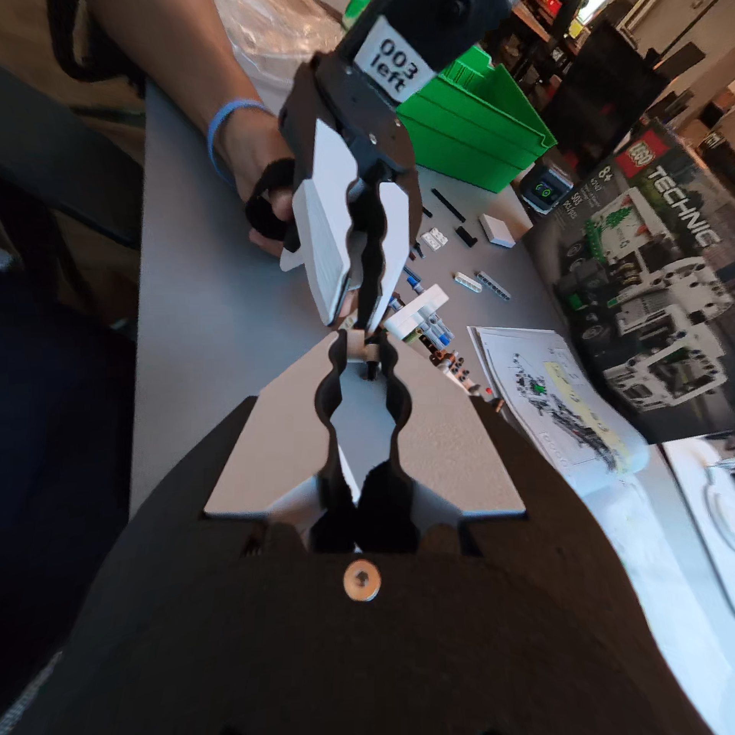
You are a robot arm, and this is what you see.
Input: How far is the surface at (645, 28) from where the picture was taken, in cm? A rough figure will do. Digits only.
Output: 428
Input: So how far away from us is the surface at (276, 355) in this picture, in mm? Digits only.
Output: 223
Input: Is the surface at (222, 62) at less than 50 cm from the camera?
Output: yes
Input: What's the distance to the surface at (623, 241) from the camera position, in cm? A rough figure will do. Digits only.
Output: 39
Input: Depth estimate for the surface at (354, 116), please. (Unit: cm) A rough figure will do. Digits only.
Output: 17
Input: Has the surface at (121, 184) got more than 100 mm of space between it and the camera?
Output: yes
